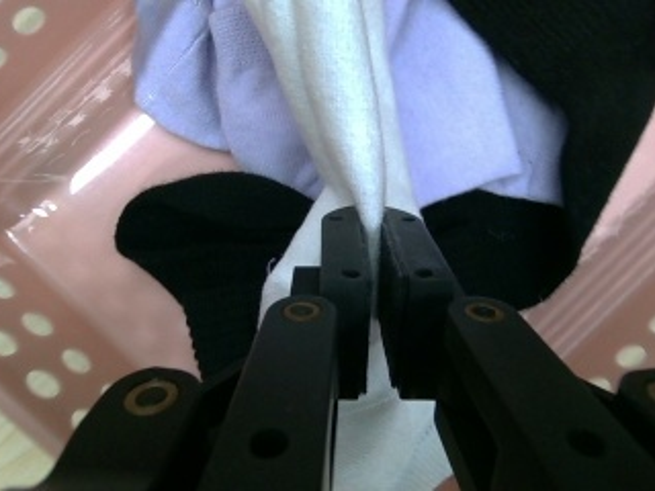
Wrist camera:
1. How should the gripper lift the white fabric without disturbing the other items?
Grip firmly and lift slowly straight up.
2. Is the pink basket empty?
No, there are fabric items in it.
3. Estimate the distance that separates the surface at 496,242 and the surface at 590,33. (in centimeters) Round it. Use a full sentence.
The surface at 496,242 and the surface at 590,33 sit about 7 cm from each other.
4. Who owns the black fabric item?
Can't tell from the photo.
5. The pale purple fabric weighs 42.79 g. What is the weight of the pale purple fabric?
42.79 g
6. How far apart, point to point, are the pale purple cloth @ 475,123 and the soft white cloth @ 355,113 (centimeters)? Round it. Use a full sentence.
The pale purple cloth @ 475,123 and the soft white cloth @ 355,113 are 6 cm apart.
